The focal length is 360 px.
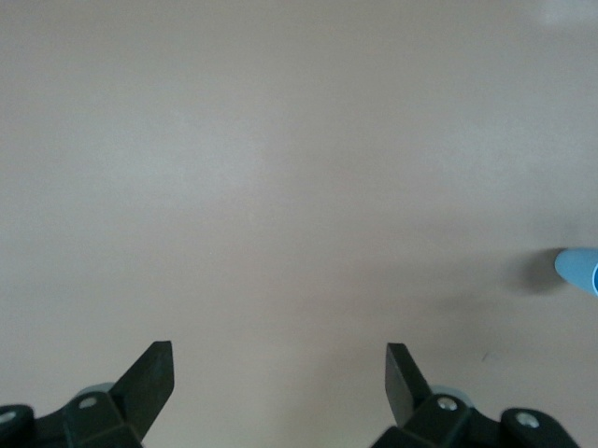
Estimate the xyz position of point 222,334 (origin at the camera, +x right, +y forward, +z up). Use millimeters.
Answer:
(-145, 664, -196)

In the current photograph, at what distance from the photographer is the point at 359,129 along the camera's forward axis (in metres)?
0.618

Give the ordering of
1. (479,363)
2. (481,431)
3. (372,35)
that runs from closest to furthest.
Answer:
(481,431), (372,35), (479,363)

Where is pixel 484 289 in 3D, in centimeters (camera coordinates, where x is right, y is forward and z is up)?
(32.5, 64.1, -11.0)

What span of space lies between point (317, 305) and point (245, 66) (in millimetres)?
434

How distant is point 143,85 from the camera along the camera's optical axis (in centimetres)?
62.1

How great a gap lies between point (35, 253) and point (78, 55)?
0.361 meters

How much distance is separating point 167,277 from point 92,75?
376mm

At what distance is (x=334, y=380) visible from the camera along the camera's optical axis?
667 millimetres

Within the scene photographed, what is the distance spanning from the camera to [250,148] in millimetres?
627

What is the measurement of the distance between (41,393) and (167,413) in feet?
0.806

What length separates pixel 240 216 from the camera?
640 mm

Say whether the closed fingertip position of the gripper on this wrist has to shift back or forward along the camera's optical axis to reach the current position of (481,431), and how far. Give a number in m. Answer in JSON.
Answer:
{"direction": "back", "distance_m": 0.063}

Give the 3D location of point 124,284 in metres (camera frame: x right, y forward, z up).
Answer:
(-0.324, 0.660, -0.103)

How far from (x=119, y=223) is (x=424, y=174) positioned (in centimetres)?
54.7

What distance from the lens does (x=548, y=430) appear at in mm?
92

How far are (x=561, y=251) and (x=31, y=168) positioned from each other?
950mm

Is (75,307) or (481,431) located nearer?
(481,431)

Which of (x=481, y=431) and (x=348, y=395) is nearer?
(x=481, y=431)

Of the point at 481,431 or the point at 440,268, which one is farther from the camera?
the point at 440,268

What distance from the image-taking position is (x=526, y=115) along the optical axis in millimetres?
607

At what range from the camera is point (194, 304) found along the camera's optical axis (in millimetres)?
660

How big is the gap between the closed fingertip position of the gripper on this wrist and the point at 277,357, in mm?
533

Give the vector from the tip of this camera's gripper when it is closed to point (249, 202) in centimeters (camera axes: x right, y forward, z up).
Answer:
(-8.1, 47.3, 10.8)

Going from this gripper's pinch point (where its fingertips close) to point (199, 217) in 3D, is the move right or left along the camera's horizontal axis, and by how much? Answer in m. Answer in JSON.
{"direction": "left", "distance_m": 0.171}

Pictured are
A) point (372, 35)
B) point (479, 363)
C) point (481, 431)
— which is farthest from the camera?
point (479, 363)

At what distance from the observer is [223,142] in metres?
0.627
